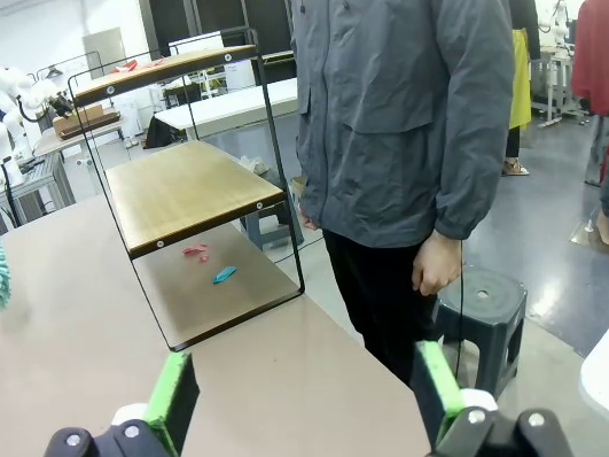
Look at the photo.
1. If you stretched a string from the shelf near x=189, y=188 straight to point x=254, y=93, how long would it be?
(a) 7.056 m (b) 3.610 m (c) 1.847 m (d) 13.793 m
(c) 1.847 m
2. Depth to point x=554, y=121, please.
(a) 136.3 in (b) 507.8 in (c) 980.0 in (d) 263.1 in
(a) 136.3 in
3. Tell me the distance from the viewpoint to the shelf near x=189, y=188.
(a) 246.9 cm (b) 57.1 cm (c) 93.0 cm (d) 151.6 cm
(b) 57.1 cm
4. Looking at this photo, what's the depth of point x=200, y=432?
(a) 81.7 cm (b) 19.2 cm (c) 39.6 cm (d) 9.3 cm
(c) 39.6 cm
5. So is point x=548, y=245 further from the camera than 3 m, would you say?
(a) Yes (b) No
(b) No
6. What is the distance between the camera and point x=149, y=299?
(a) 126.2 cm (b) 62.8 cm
(b) 62.8 cm
